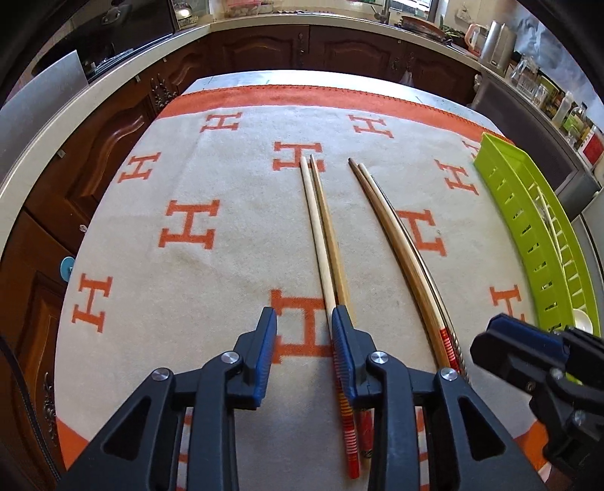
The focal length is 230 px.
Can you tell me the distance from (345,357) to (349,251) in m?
0.083

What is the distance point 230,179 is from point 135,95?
1.240 feet

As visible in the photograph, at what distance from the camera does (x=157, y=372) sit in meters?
0.065

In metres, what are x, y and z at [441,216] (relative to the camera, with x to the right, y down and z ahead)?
(0.121, -0.034, 0.173)

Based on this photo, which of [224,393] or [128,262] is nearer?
[224,393]

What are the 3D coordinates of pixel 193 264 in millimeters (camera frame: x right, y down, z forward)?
(-72, 5, 145)

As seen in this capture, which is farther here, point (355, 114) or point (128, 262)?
point (355, 114)

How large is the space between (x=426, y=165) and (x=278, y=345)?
0.220 meters

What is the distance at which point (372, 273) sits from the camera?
14.6cm

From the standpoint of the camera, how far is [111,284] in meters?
0.134

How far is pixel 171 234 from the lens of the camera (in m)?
0.155

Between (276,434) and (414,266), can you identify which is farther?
(414,266)

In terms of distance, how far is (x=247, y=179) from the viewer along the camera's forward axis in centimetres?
18.1

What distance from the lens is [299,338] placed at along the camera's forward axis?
126 millimetres

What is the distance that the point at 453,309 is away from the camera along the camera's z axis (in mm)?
135

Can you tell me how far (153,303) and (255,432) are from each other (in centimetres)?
10.3

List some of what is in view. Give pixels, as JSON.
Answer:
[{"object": "green tray", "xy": [529, 234]}]

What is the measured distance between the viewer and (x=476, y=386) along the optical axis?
4.26 inches
